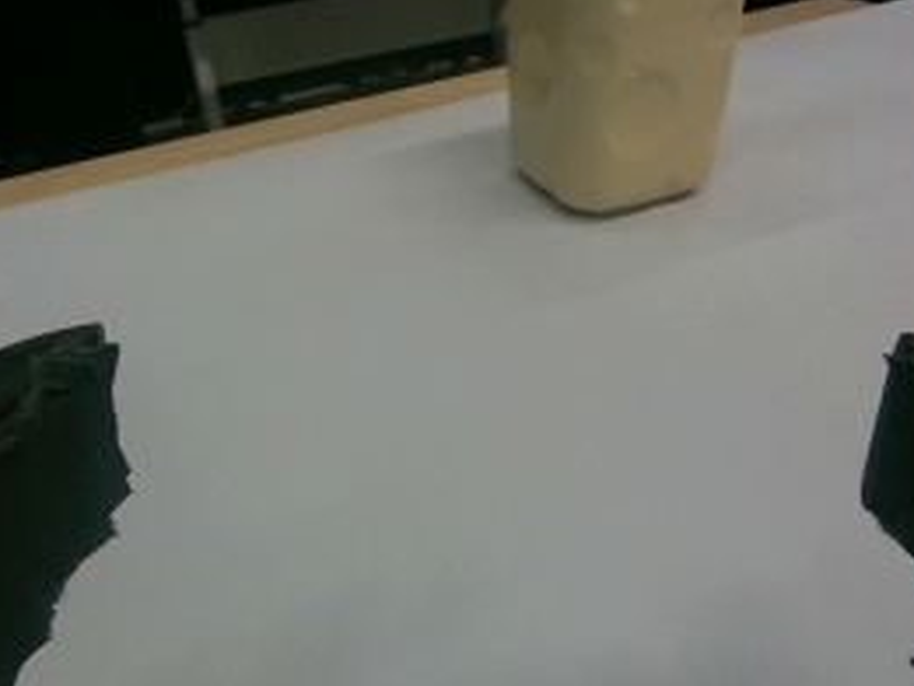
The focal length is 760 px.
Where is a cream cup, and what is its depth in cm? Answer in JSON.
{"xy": [625, 57], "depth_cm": 30.9}
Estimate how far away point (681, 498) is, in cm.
22.2
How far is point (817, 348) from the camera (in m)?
0.273
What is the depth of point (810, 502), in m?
0.218
